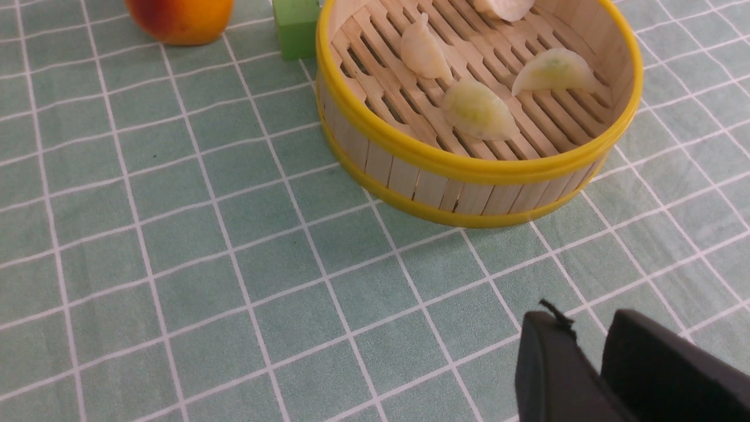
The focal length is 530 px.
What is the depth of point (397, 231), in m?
0.351
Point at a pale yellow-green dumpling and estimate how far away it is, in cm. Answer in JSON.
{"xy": [475, 110], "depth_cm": 35.0}
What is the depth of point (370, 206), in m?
0.360
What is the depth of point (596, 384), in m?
0.082
